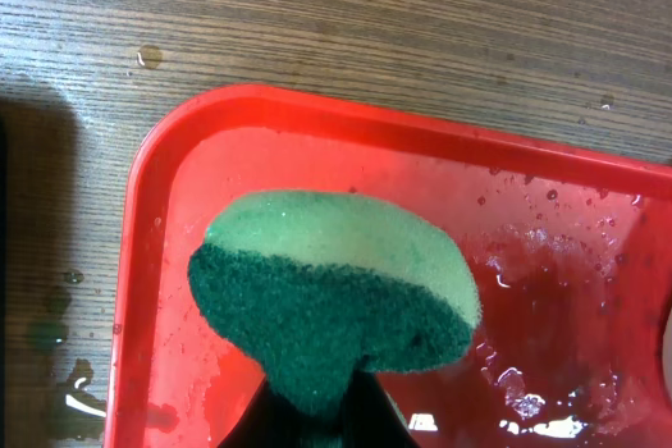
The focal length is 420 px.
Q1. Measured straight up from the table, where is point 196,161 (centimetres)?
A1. 0.0 centimeters.

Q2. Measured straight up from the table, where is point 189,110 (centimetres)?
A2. 1.9 centimeters.

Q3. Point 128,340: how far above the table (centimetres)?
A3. 1.5 centimeters.

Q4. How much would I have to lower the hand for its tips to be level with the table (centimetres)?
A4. 9.8 centimeters.

